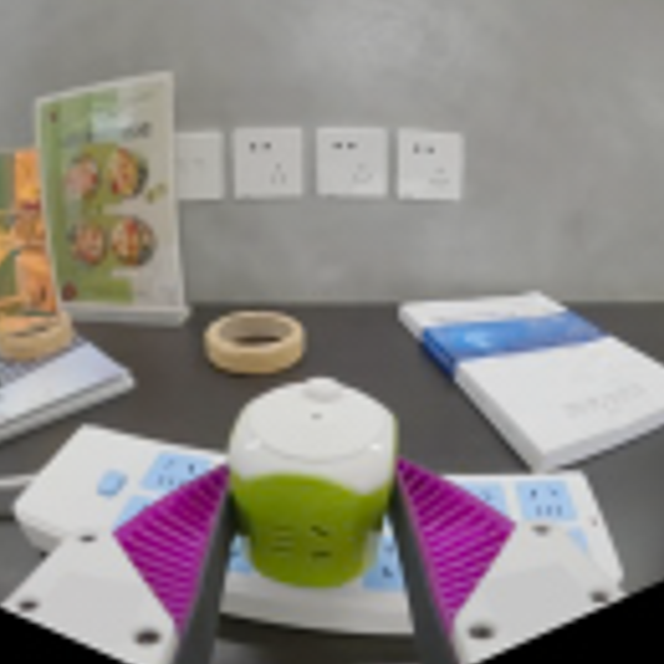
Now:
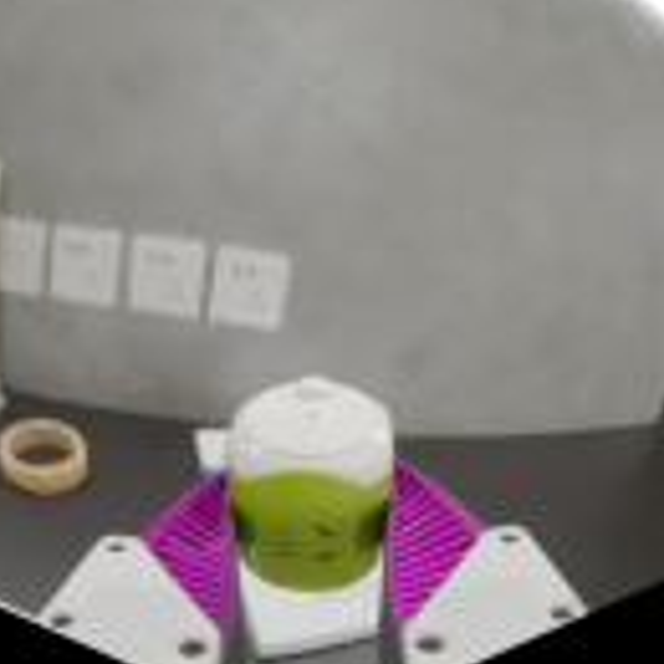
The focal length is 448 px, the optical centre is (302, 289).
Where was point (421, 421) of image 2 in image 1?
[589, 287]
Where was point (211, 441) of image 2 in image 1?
[420, 312]
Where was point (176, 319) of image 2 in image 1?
[366, 199]
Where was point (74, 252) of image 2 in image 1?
[256, 150]
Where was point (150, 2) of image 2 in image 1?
out of view
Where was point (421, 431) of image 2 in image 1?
[590, 298]
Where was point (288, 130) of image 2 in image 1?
[438, 24]
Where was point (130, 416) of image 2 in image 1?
[325, 306]
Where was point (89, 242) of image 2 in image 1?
[271, 139]
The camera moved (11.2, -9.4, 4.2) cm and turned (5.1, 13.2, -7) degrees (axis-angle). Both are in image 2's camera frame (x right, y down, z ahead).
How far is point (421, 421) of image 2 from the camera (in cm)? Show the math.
In image 1: (589, 287)
Lens distortion: too large to triangulate
Depth by eye ≈ 61.4 cm
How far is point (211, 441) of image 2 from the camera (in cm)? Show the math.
In image 1: (420, 312)
Lens distortion: too large to triangulate
Depth by eye ≈ 48.2 cm
